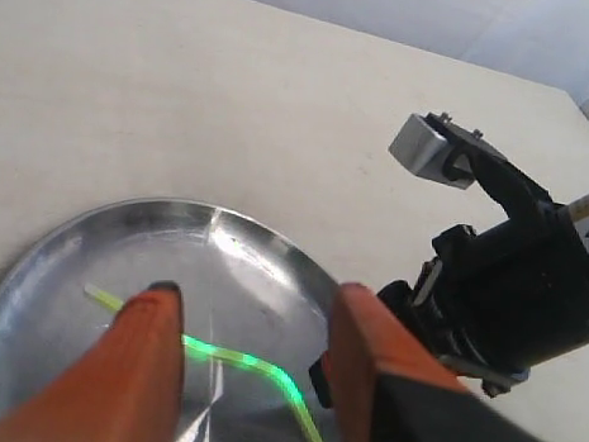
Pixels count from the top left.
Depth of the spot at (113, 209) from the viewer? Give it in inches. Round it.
14 inches
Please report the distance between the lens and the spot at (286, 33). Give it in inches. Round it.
25 inches
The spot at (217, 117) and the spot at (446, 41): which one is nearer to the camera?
the spot at (217, 117)
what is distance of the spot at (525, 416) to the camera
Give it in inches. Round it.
19 inches
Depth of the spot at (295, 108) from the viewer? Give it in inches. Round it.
22 inches
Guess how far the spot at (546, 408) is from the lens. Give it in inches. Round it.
19 inches
